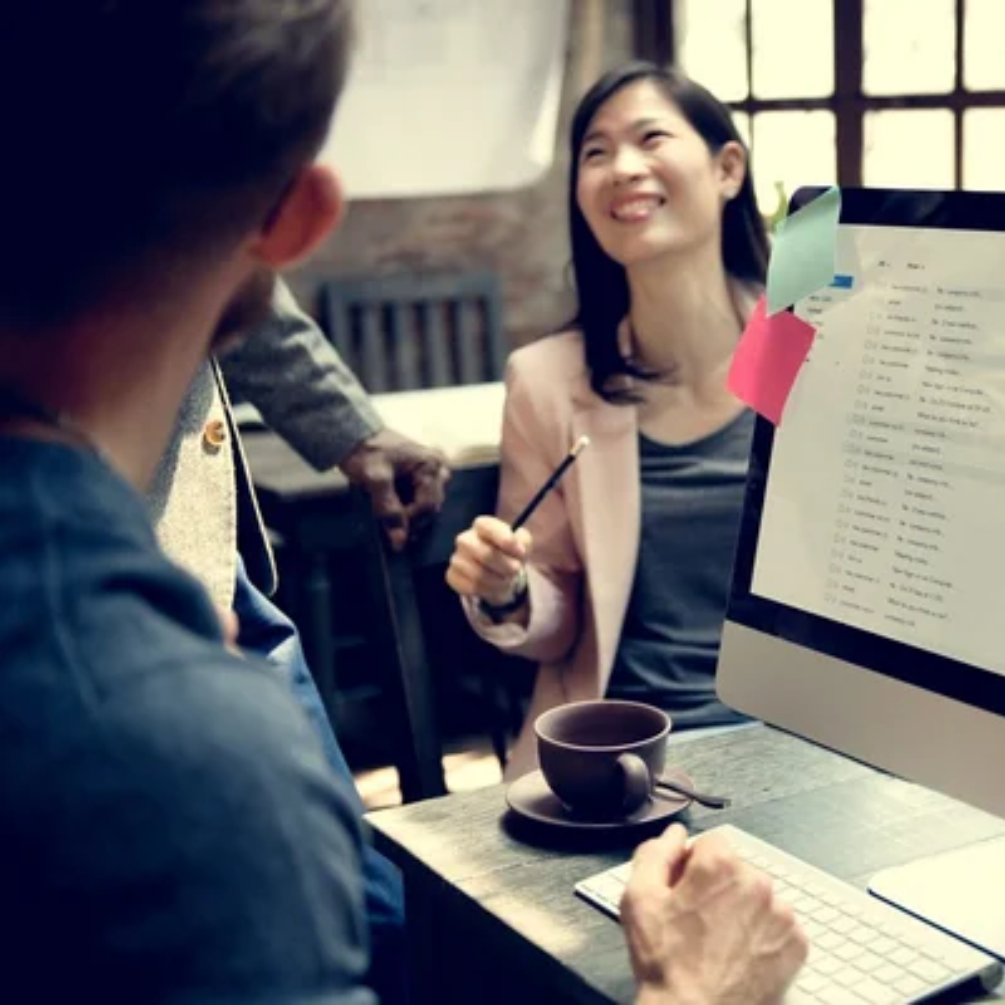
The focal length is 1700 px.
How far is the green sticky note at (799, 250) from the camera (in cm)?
119.7
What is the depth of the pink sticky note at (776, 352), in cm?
121.0
